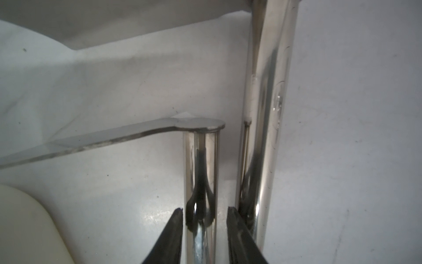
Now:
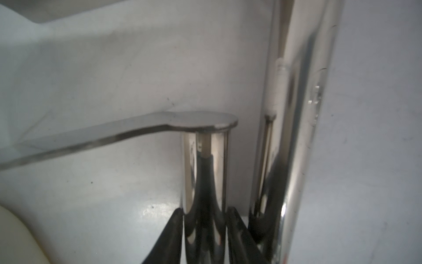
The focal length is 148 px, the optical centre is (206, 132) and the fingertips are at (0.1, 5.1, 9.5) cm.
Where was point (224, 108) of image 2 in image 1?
[216, 115]
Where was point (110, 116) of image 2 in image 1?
[126, 121]
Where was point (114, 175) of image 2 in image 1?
[126, 169]
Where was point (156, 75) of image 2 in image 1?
[164, 90]
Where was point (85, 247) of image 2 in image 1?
[98, 233]
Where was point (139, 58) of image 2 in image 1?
[151, 76]
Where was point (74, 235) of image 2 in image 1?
[89, 221]
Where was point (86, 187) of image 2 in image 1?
[102, 180]
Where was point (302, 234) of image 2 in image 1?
[280, 219]
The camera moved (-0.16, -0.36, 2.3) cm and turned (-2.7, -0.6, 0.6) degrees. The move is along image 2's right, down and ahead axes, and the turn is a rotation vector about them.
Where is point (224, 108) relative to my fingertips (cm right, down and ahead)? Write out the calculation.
Same point in image 1: (216, 115)
Lens distortion: small
Corrected for the turn = (216, 115) rotated by (2.7, 0.6, -0.6) degrees = (217, 108)
Shift in x = 217 - 224 = -7 px, too small to triangulate
Depth ≈ 8.3 cm
Right of the camera = (x - centre x) · depth / focal length = (224 - 206) · 8.3 / 148 = 1.0 cm
Down from the camera = (y - centre y) · depth / focal length = (108 - 132) · 8.3 / 148 = -1.3 cm
Offset = (right, down, depth) - fingertips = (1.0, -1.3, 8.3) - (0.1, 5.1, 9.5) = (0.9, -6.4, -1.2) cm
Would the fingertips close on that exact spot? no
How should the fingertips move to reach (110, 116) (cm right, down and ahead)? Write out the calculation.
Same point in image 1: (126, 121)
Lens distortion: small
Corrected for the turn = (126, 121) rotated by (2.7, 0.6, -0.6) degrees = (127, 115)
Shift in x = 127 - 110 = 17 px
Pixels from centre = 127 - 206 = -79 px
Depth = (focal length · move right - pixels from centre · move ahead) / shift = (148 · (-0.16) - (-79) · 2.3) / 17 = (-23.68 - (-181.7)) / 17 = 158.02 / 17 = 9.3 cm
Right of the camera = (x - centre x) · depth / focal length = (110 - 206) · 9.3 / 148 = -6.0 cm
Down from the camera = (y - centre y) · depth / focal length = (116 - 132) · 9.3 / 148 = -1.0 cm
Offset = (right, down, depth) - fingertips = (-6.0, -1.0, 9.3) - (0.1, 5.1, 9.5) = (-6.1, -6.1, -0.2) cm
Would the fingertips close on that exact spot? no
